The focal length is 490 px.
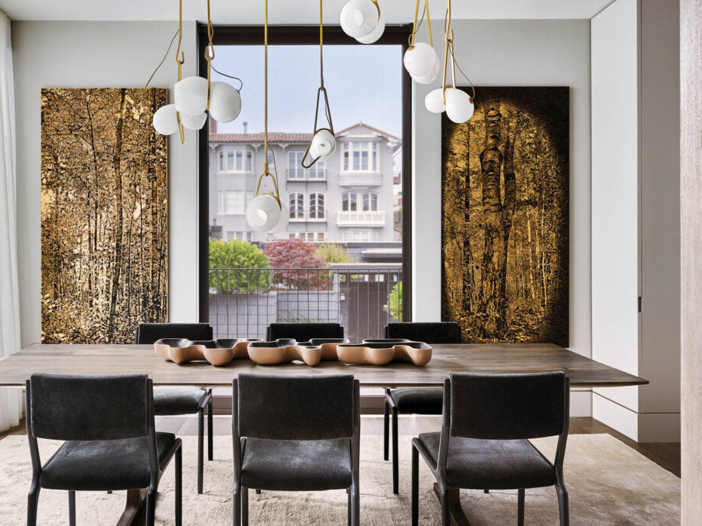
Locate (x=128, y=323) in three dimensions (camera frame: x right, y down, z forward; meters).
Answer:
(-1.64, 0.45, 3.64)

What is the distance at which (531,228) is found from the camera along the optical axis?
3648 millimetres

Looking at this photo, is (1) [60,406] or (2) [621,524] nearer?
(1) [60,406]

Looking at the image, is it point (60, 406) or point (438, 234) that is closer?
point (60, 406)

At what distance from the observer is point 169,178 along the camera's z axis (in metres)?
3.65

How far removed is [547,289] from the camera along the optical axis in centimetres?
366

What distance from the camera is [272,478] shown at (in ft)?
5.58

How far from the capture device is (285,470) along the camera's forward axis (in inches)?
68.0

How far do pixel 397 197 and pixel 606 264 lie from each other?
5.22ft

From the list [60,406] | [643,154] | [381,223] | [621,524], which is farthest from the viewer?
[381,223]

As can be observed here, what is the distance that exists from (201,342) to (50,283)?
193cm

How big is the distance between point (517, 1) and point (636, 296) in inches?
84.9

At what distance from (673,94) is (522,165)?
1.01 metres

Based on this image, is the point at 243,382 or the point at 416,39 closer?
the point at 243,382

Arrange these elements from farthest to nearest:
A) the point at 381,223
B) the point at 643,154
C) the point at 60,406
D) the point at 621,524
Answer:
the point at 381,223 → the point at 643,154 → the point at 621,524 → the point at 60,406

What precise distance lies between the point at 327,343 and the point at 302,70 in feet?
8.17

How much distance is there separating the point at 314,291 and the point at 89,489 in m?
2.35

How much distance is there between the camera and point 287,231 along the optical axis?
12.6 feet

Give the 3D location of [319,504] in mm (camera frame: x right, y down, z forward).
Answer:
(-150, 1150, 2339)

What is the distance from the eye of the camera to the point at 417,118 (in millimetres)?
3689

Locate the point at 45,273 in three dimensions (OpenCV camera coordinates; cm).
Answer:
(-223, 8, 362)

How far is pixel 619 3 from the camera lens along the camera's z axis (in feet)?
10.8

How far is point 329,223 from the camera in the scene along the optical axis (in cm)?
389
